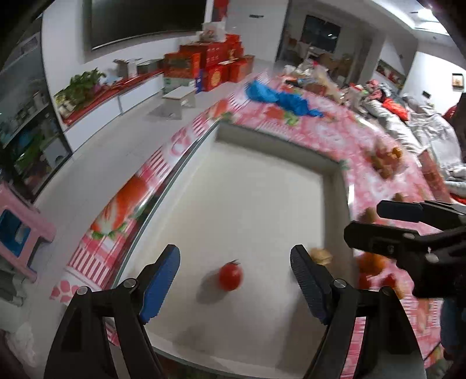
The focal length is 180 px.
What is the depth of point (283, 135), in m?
0.331
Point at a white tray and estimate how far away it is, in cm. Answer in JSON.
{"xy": [262, 189], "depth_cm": 23.2}
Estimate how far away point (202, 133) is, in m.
0.279
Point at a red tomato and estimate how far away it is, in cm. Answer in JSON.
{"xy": [231, 276], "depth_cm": 14.3}
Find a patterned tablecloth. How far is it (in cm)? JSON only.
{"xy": [306, 128], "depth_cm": 36.8}
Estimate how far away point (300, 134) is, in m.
0.345
